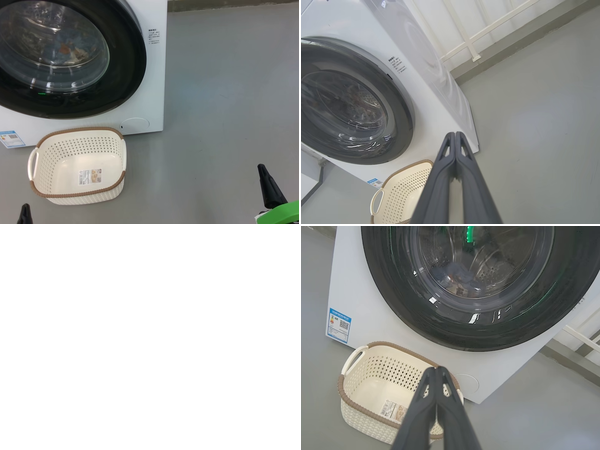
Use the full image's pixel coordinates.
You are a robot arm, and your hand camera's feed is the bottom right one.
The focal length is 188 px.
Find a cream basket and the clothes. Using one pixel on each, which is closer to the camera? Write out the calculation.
Cream basket: at (365, 397), depth: about 51.6 cm
Clothes: at (460, 281), depth: about 45.8 cm
Compare the depths: 45.8 < 51.6
Answer: clothes
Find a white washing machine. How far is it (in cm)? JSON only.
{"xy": [357, 282], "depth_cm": 46.2}
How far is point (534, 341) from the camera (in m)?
0.482
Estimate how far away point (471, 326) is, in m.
0.450
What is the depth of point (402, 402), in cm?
55.2
